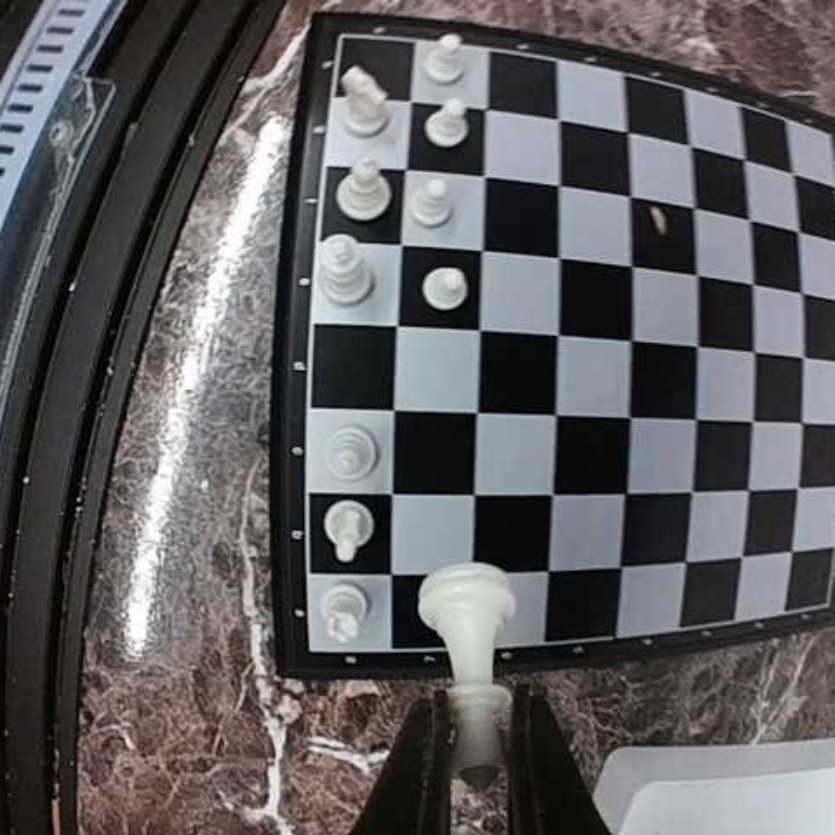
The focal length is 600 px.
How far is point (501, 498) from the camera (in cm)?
22.9
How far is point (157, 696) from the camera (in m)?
0.22
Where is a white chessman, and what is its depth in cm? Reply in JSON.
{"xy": [467, 601], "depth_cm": 10.6}
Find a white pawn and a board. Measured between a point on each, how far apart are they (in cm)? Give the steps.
White pawn: pixel (362, 192), depth: about 20.7 cm
Board: pixel (621, 430), depth: about 23.8 cm
Gap in the image plane: about 13.5 cm
Depth gap = 23.8 - 20.7 = 3.1 cm
Total distance = sqrt(gap in the image plane^2 + depth gap^2) = sqrt(13.5^2 + 3.1^2) = 13.9 cm
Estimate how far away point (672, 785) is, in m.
0.23
